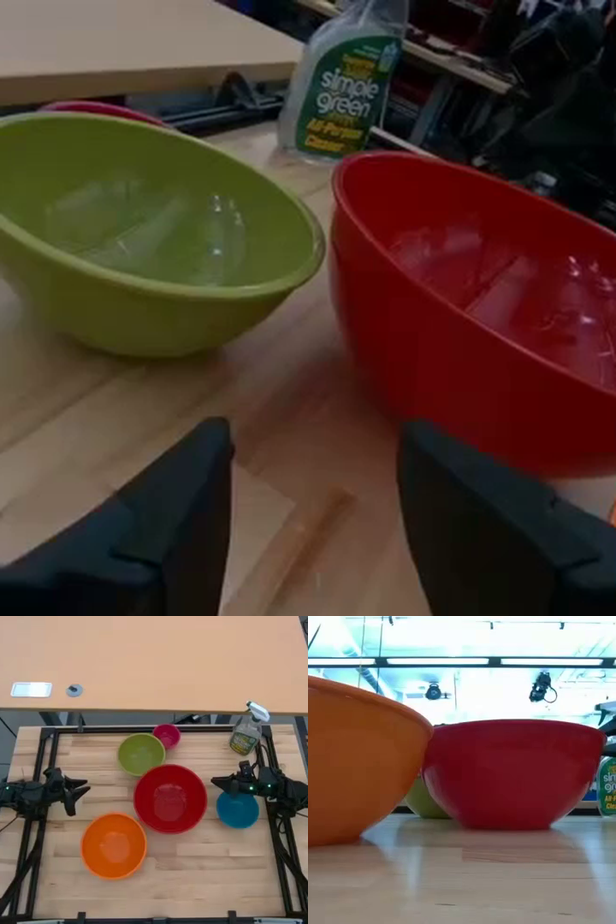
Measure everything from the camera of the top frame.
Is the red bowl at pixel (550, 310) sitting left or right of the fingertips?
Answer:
Right
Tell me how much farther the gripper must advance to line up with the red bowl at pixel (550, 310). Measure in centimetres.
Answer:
Around 30.9 centimetres
